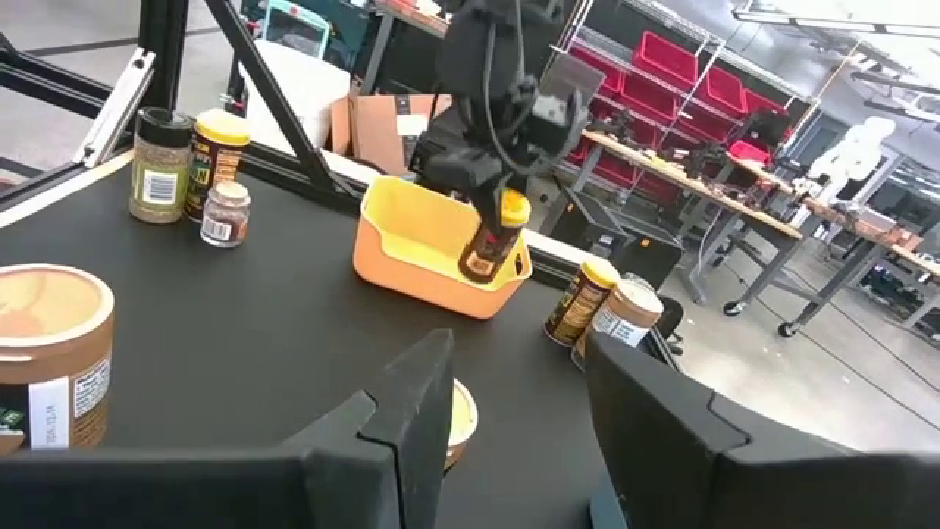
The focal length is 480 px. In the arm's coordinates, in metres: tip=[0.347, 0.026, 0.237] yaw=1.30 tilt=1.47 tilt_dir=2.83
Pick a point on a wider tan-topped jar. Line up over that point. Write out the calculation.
Wider tan-topped jar: at (56, 300)
Where the gripper would land: below the picture
Error right in the picture ~ -0.178 m
Error up in the picture ~ 0.106 m
Picture right, in the arm's axes = (cos(yaw), sin(yaw)) = (cos(1.30), sin(1.30)) = (0.267, 0.964)
Picture up, in the arm's axes = (-sin(yaw), cos(yaw)) = (-0.964, 0.267)
Move = error right * picture right + error up * picture up = -0.178 * (0.267, 0.964) + 0.106 * (-0.964, 0.267) = (-0.150, -0.143) m
Target = tip + move = (0.347, 0.026) + (-0.150, -0.143) = (0.197, -0.117) m
Length of the move = sqrt((-0.150)**2 + (-0.143)**2) = 0.207 m
Lined up already (within 0.02 m)? 0.207 >= 0.02, so no
